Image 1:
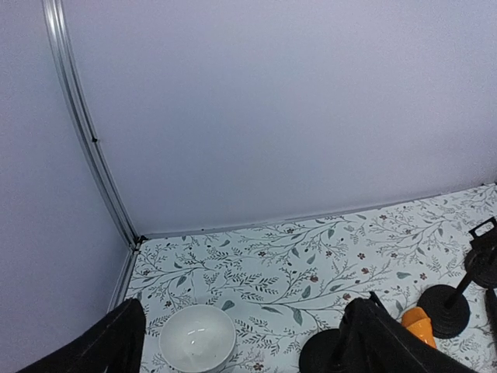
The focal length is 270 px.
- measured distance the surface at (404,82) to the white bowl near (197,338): 0.642 m
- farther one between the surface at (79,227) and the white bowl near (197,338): the surface at (79,227)
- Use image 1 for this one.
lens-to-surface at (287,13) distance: 0.414 m
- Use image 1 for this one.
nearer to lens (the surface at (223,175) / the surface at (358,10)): the surface at (358,10)
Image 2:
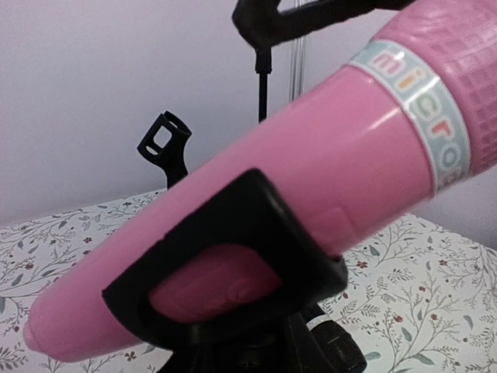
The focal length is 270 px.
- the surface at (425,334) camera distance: 0.234 m
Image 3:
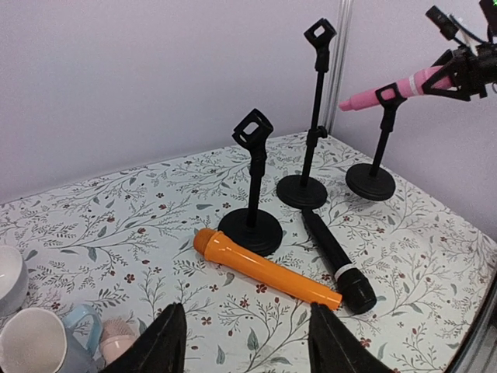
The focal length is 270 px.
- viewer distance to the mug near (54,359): 0.191 m
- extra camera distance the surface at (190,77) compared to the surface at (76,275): 0.262 m
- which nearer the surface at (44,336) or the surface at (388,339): the surface at (44,336)
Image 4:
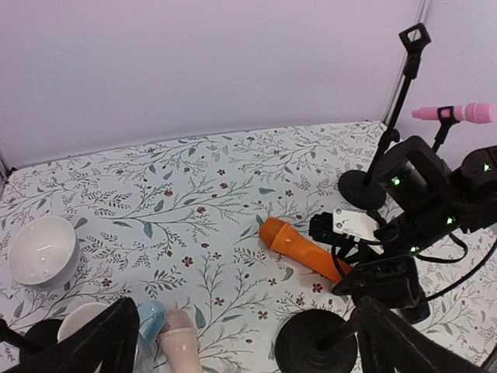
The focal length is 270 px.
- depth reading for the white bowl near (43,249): 0.313 m
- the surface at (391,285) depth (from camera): 0.164 m
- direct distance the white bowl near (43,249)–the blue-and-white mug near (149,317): 0.236 m
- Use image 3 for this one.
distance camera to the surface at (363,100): 0.440 m
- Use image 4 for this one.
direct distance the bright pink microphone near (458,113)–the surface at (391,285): 0.478 m
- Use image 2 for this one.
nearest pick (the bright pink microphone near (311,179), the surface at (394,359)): the bright pink microphone near (311,179)
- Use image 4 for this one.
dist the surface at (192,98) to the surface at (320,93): 0.349 m
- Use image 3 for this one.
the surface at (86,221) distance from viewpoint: 0.447 m
